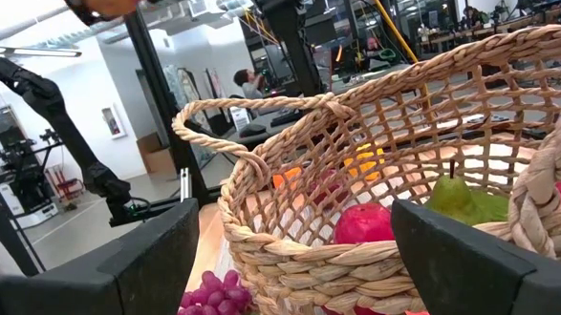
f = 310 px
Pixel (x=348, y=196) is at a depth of 14.8 inches.
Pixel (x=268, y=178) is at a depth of 11.3 inches.
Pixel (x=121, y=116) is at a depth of 206.2 inches.
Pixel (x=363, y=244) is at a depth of 4.7 inches.
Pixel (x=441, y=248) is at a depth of 3.3 inches.
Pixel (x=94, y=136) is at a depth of 205.1 inches.
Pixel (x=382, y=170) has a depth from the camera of 14.8 inches.
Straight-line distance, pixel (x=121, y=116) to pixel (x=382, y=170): 223.0 inches.
